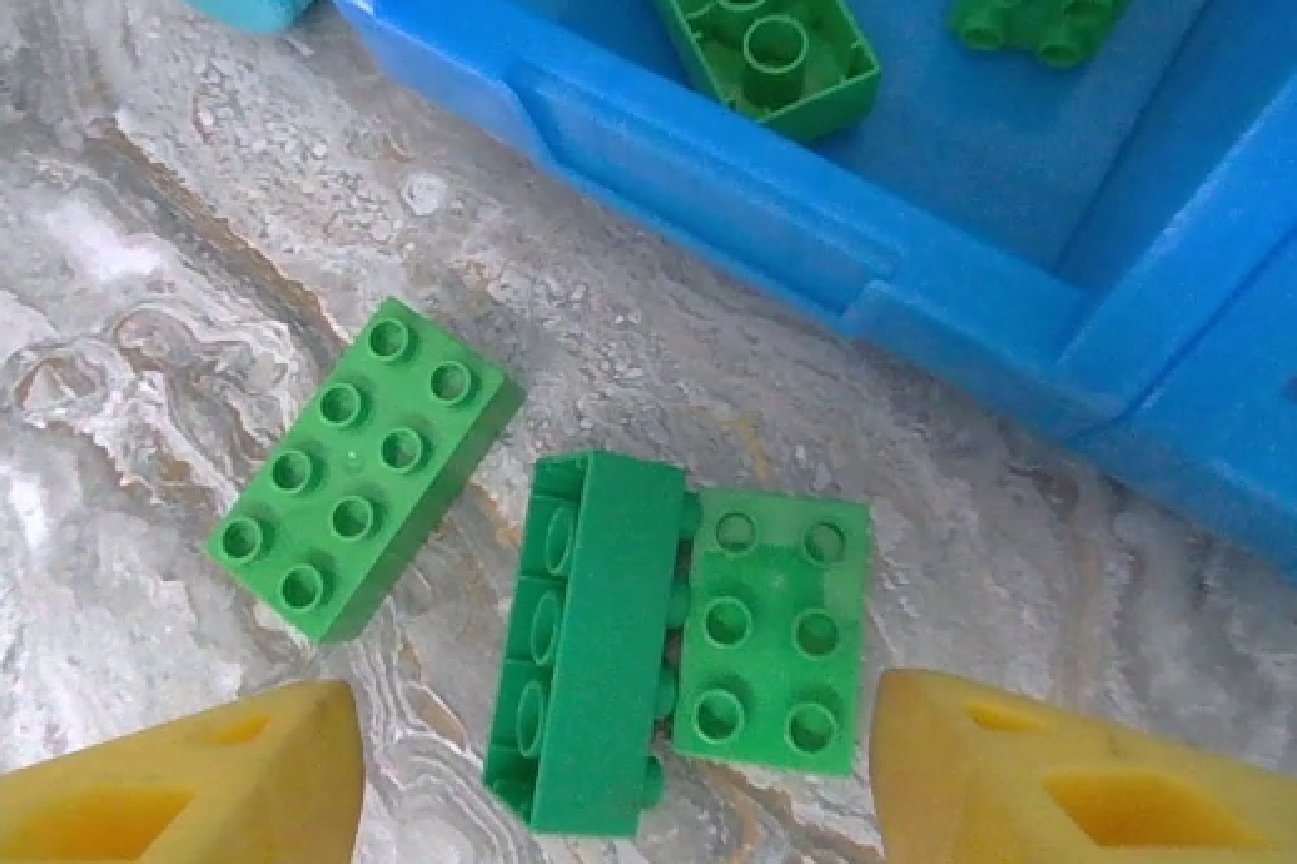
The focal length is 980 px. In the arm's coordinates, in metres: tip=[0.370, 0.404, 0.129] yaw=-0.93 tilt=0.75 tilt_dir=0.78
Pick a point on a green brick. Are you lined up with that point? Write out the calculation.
Green brick: at (767, 38)
Spot straight below the gripper: (681, 694)
Offset right in the image ≈ 0.023 m
Offset up in the image ≈ 0.128 m
Image right, in the arm's axes = (cos(yaw), sin(yaw)) = (cos(-0.93), sin(-0.93)) = (0.598, -0.802)
Image up, in the arm's axes = (-sin(yaw), cos(yaw)) = (0.802, 0.598)
Move = offset right × image right + offset up × image up = 0.023 × (0.598, -0.802) + 0.128 × (0.802, 0.598) = (0.116, 0.058) m
New position = tip + move = (0.370, 0.404) + (0.116, 0.058) = (0.486, 0.462) m
Distance to move = √(0.116² + 0.058²) = 0.130 m
Lined up (within 0.02 m)? 0.130 ≥ 0.02, so no
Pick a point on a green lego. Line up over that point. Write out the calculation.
Green lego: at (411, 409)
Spot straight below the gripper: (681, 694)
Offset right in the image ≈ -0.052 m
Offset up in the image ≈ 0.055 m
Image right, in the arm's axes = (cos(yaw), sin(yaw)) = (cos(-0.93), sin(-0.93)) = (0.598, -0.802)
Image up, in the arm's axes = (-sin(yaw), cos(yaw)) = (0.802, 0.598)
Move = offset right × image right + offset up × image up = -0.052 × (0.598, -0.802) + 0.055 × (0.802, 0.598) = (0.013, 0.075) m
New position = tip + move = (0.370, 0.404) + (0.013, 0.075) = (0.383, 0.479) m
Distance to move = √(0.013² + 0.075²) = 0.076 m
Already lined up (within 0.02 m)? 0.076 ≥ 0.02, so no
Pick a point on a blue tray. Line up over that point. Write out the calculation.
Blue tray: at (1035, 229)
Spot straight below the gripper: (681, 694)
Offset right in the image ≈ 0.076 m
Offset up in the image ≈ 0.090 m
Image right, in the arm's axes = (cos(yaw), sin(yaw)) = (cos(-0.93), sin(-0.93)) = (0.598, -0.802)
Image up, in the arm's axes = (-sin(yaw), cos(yaw)) = (0.802, 0.598)
Move = offset right × image right + offset up × image up = 0.076 × (0.598, -0.802) + 0.090 × (0.802, 0.598) = (0.118, -0.007) m
New position = tip + move = (0.370, 0.404) + (0.118, -0.007) = (0.488, 0.397) m
Distance to move = √(0.118² + (-0.007)²) = 0.118 m
Already lined up (within 0.02 m)? 0.118 ≥ 0.02, so no
